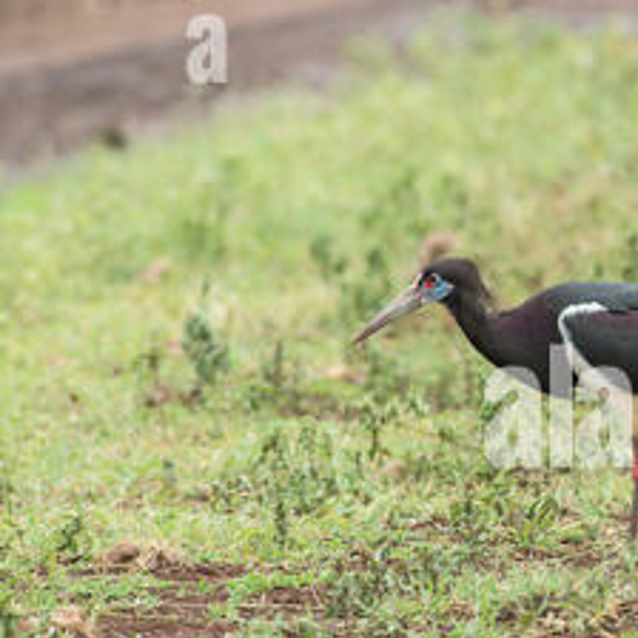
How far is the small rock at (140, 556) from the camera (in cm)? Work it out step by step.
Edge pixels: (99, 558), (181, 559)
True size ≈ 28.1 cm
Size in the image = √((181 - 99)² + (559 - 558)²) = 82 px
Focal length ≈ 3920 px
Depth = focal length × true size / size in the image = 3920 × 28.1 / 82 = 1343.3 cm
